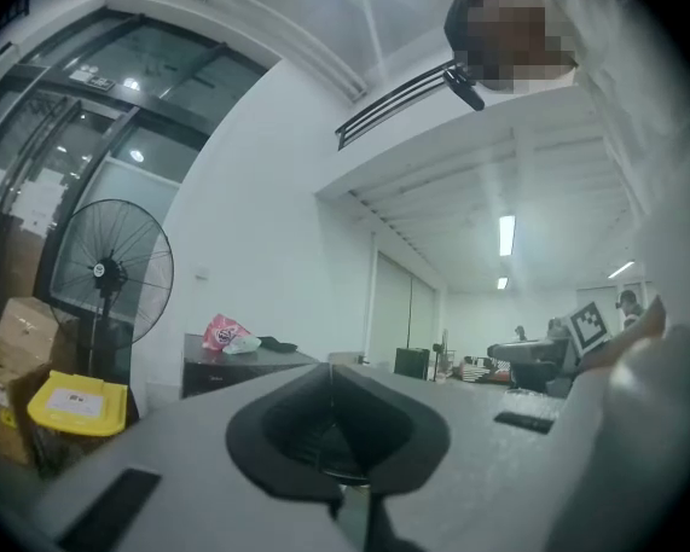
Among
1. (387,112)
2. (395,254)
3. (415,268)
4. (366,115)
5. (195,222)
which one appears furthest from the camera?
(415,268)

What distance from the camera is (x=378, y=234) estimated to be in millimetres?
2813

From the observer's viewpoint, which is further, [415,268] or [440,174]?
[415,268]

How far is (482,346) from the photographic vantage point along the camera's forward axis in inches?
186.34

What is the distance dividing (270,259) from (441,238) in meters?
2.895

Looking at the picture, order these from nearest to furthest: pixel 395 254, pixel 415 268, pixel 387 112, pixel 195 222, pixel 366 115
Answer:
pixel 195 222 < pixel 387 112 < pixel 366 115 < pixel 395 254 < pixel 415 268

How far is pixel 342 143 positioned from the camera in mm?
2186

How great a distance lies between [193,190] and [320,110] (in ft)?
7.301

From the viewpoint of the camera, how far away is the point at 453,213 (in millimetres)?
2313

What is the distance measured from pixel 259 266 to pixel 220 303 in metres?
0.436

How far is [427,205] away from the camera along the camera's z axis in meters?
2.285

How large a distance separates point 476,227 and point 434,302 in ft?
11.205

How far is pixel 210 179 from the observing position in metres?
1.133

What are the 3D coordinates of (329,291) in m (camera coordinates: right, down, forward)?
(-0.172, 0.174, 1.980)

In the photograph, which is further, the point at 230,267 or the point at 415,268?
the point at 415,268

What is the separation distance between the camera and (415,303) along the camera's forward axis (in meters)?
4.166

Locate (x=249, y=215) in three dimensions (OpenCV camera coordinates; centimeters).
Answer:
(-80.3, -51.7, 137.6)

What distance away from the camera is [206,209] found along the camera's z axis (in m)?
1.115

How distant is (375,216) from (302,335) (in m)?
1.982

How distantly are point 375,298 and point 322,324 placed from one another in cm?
126.7

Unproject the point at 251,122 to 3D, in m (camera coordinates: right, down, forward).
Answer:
(-0.913, -1.559, 1.370)

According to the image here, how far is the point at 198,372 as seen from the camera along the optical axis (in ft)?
1.471

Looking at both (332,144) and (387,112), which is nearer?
(387,112)
